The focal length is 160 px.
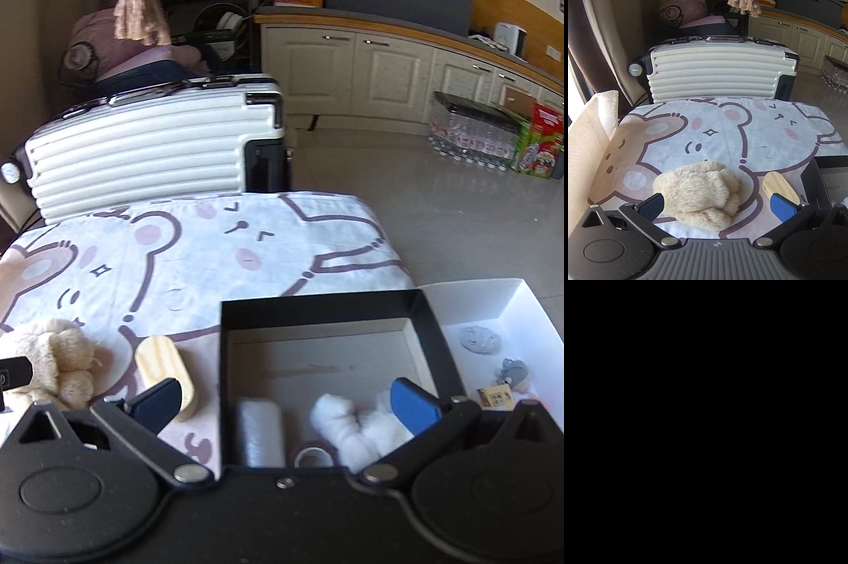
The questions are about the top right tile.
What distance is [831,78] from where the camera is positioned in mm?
983

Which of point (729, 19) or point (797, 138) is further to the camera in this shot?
point (729, 19)

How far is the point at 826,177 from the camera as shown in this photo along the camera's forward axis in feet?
0.965

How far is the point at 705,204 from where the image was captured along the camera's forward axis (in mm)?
227

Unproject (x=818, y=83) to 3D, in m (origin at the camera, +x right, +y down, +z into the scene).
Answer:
(0.914, -0.508, 1.068)

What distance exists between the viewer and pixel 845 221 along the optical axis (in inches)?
2.25

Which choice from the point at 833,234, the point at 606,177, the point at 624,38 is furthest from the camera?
the point at 624,38

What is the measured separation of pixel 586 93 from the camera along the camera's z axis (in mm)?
435

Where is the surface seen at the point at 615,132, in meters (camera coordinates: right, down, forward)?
(-0.302, -0.032, 0.462)

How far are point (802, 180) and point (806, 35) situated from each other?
1.321 m

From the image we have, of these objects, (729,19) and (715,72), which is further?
(729,19)

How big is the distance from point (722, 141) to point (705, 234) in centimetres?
22.1

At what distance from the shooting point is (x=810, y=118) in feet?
1.476

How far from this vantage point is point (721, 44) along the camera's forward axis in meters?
0.414

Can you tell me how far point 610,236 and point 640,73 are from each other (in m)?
0.499

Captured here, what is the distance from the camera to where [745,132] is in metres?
0.410

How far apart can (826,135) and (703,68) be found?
1.397 ft

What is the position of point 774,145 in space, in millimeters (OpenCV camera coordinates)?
(164, 11, 374)

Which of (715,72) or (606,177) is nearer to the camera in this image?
(606,177)

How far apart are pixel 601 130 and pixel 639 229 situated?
412mm

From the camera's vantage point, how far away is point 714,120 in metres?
0.445

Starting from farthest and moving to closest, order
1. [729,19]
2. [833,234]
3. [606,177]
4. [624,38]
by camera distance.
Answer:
1. [729,19]
2. [624,38]
3. [606,177]
4. [833,234]

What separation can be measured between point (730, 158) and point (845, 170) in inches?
12.08
